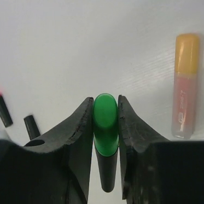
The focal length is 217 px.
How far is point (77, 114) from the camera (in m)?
0.109
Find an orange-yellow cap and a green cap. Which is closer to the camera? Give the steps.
Orange-yellow cap: at (187, 53), depth ≈ 21.8 cm
Green cap: at (105, 125), depth ≈ 12.5 cm
Comparison: 12.5 < 21.8
Answer: green cap
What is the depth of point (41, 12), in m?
0.373
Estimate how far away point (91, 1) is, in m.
0.305
